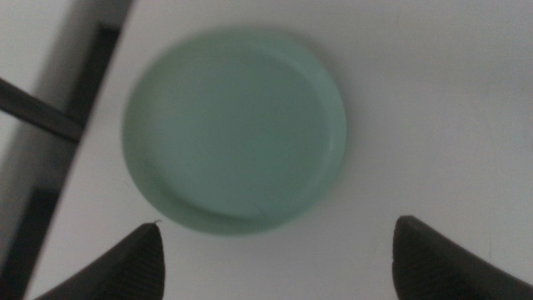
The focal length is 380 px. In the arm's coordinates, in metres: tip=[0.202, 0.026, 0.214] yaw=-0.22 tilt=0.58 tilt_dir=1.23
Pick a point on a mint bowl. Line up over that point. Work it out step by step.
Mint bowl: pixel (234, 137)
Going straight down, the gripper lands at: (255, 239)
Gap right in the picture ≈ -0.017 m
Gap up in the picture ≈ 0.086 m
Picture right, in the arm's axes = (cos(yaw), sin(yaw)) = (cos(-0.22), sin(-0.22)) = (0.976, -0.218)
Picture up, in the arm's axes = (-sin(yaw), cos(yaw)) = (0.218, 0.976)
Move = gap right · picture right + gap up · picture up = -0.017 · (0.976, -0.218) + 0.086 · (0.218, 0.976) = (0.002, 0.088) m
Goal = tip + move = (0.202, 0.026) + (0.002, 0.088) = (0.204, 0.114) m
Distance to move = √(0.002² + 0.088²) = 0.088 m
Lined up already (within 0.02 m)? 0.088 ≥ 0.02, so no
